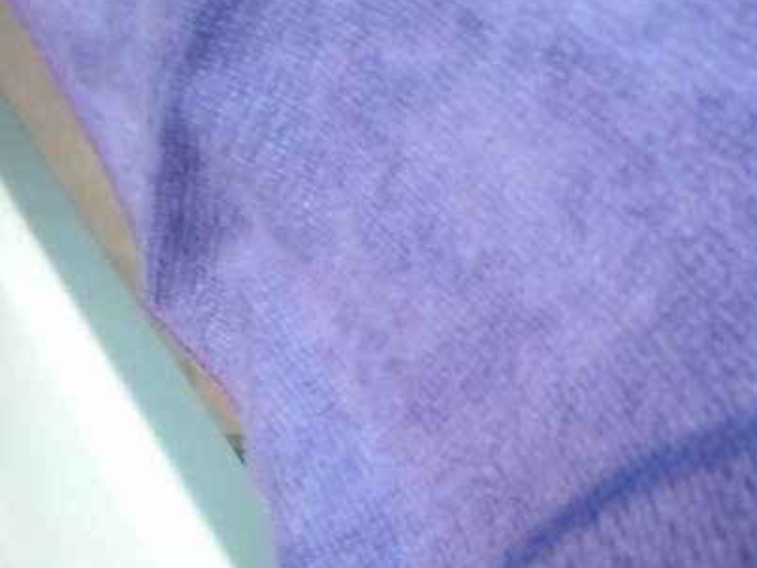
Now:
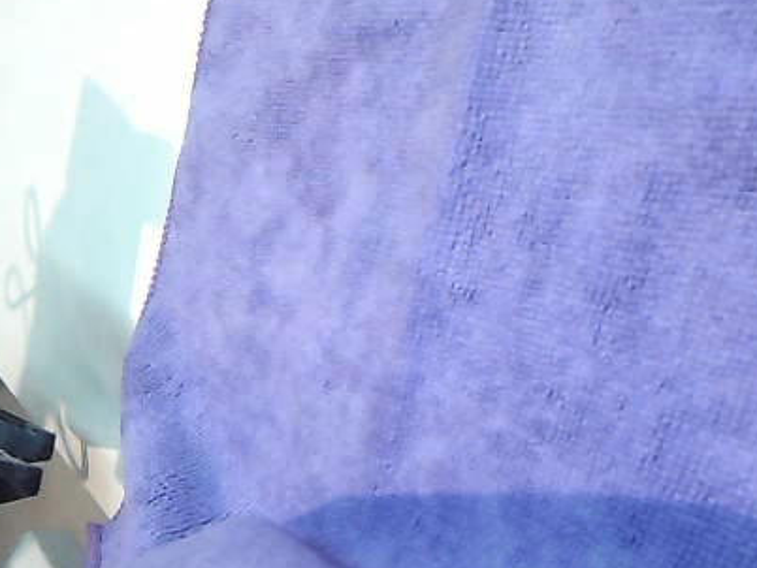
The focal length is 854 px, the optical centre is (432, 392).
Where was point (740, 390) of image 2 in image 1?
out of view
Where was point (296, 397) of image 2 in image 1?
out of view
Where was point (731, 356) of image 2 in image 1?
out of view
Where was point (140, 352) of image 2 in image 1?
out of view
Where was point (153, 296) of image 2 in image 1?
out of view
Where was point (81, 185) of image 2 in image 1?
out of view
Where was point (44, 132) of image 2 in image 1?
out of view
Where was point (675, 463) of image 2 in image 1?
out of view
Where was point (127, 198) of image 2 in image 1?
out of view
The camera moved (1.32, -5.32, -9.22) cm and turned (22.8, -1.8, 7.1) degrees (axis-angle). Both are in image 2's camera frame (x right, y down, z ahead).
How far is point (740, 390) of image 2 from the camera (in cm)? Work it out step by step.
Match in image 1: out of view, so can't triangulate
Estimated depth ≈ 14.8 cm
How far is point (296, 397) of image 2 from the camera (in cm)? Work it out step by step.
Match in image 1: out of view, so can't triangulate
Estimated depth ≈ 24.6 cm
